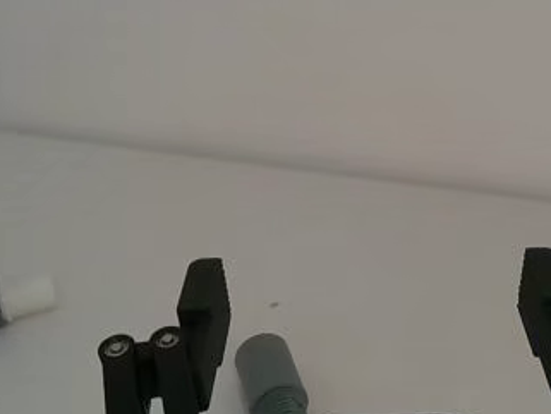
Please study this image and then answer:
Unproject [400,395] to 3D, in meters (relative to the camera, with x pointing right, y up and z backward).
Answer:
(0.064, -0.096, -0.337)

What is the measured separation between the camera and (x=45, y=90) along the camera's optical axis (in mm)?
567

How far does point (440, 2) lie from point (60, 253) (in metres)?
0.289

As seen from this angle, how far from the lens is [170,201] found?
48.7cm

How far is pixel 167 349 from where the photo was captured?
14.8 cm

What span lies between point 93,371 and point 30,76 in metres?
0.298

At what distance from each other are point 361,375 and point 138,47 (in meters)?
0.304

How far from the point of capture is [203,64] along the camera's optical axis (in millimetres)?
507

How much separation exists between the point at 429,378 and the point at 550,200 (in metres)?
0.201

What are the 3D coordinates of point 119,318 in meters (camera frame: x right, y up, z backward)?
(-0.087, -0.063, -0.391)

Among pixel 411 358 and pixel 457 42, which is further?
pixel 457 42

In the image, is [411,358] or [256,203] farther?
[256,203]

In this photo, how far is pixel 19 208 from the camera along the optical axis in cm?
48.2

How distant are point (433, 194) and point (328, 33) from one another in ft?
0.450

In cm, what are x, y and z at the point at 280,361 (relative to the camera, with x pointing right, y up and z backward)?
(0.3, -6.9, -30.5)

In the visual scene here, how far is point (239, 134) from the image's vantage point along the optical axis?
531mm

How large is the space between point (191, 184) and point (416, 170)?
16.6cm

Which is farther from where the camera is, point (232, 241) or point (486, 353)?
point (232, 241)

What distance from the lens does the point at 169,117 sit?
0.544m

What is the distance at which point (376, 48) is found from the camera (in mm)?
454

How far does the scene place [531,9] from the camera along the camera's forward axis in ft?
1.338
